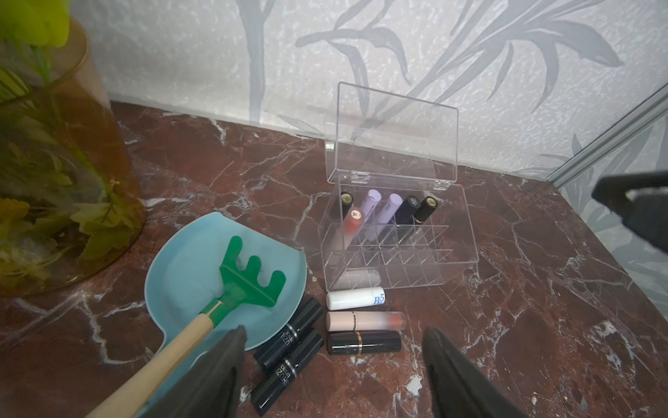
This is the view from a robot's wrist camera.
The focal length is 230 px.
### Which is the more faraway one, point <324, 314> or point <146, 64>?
point <146, 64>

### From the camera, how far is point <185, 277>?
0.242 m

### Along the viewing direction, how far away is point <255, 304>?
0.240 m

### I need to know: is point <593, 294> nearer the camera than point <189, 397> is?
no

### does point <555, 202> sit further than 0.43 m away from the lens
yes

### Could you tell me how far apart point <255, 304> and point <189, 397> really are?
0.188 m

